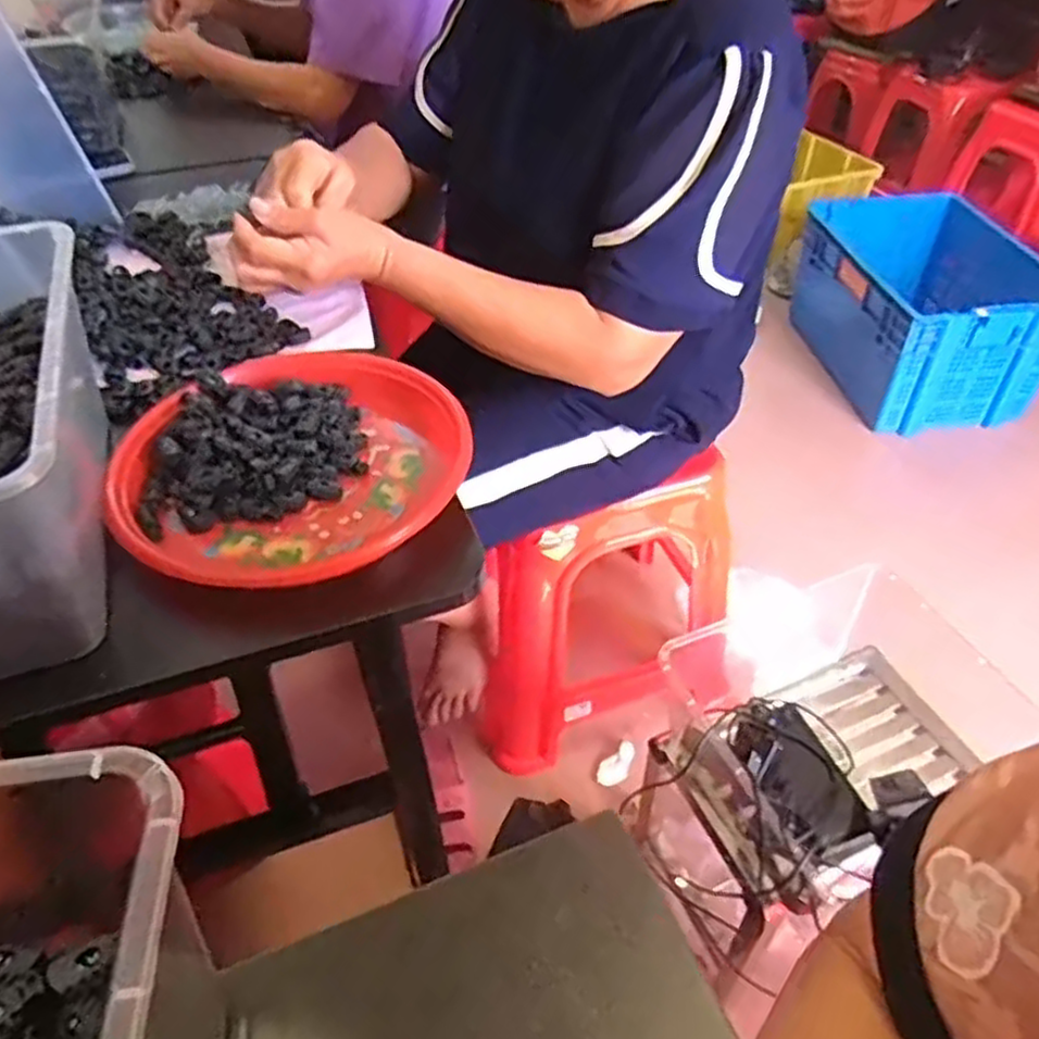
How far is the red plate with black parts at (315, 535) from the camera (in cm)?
56.9
